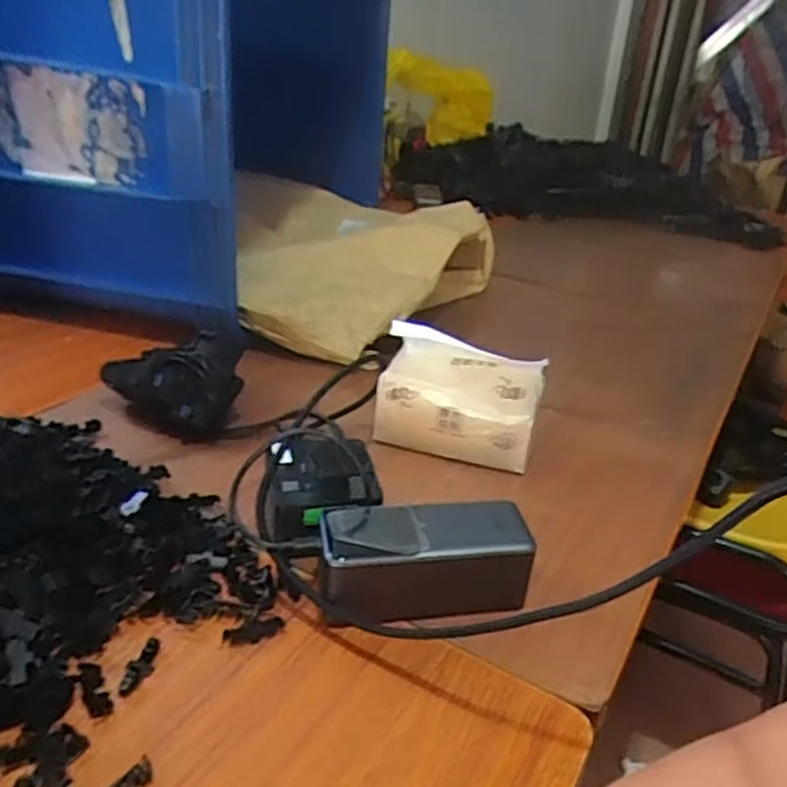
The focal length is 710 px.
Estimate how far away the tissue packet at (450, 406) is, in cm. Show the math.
Edge pixels: (379, 379), (536, 414)
Real size ~ 13.6 cm
Size in the image = sqrt((536 - 379)**2 + (414 - 379)**2) = 161 px
Distance = focal length * real size / size in the image = 710 * 13.6 / 161 = 60.0 cm
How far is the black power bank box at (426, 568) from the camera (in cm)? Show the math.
Edge pixels: (318, 563), (536, 554)
Real size ~ 13.8 cm
Size in the image = sqrt((536 - 318)**2 + (563 - 554)**2) = 218 px
Distance = focal length * real size / size in the image = 710 * 13.8 / 218 = 44.9 cm
